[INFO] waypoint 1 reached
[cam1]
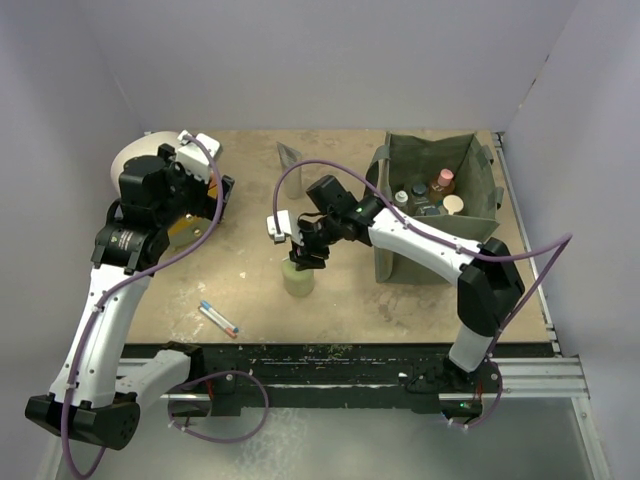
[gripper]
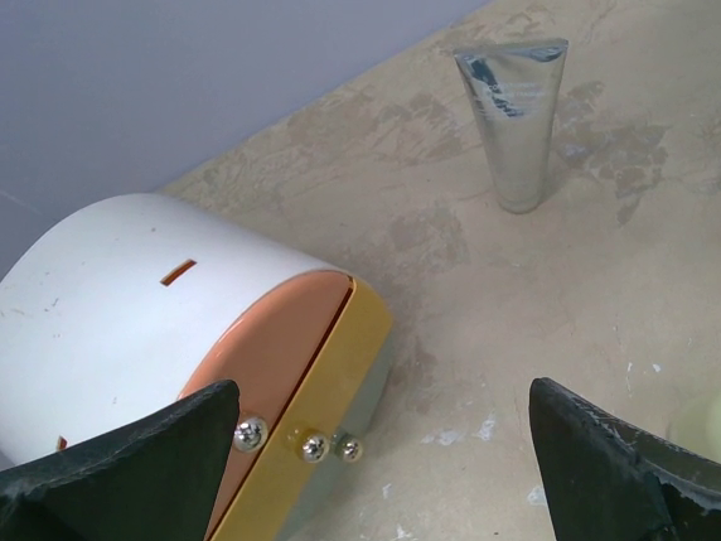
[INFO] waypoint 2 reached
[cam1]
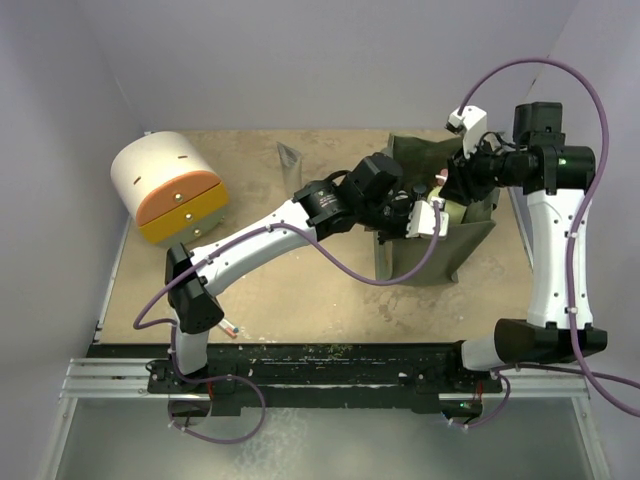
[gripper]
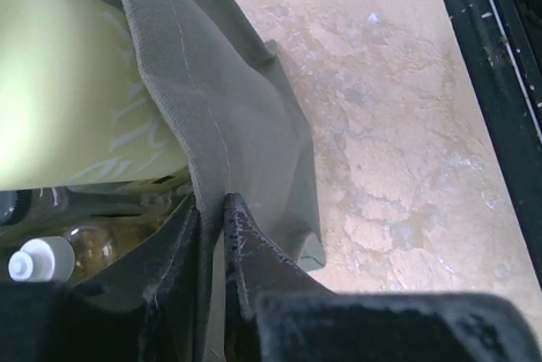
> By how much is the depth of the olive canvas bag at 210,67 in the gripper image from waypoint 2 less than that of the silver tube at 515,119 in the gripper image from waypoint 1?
19.6cm
